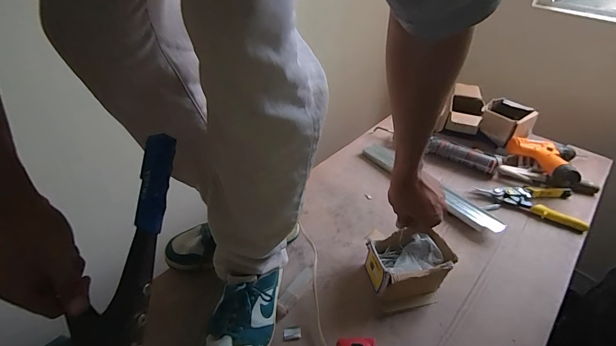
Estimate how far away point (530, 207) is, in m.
0.802
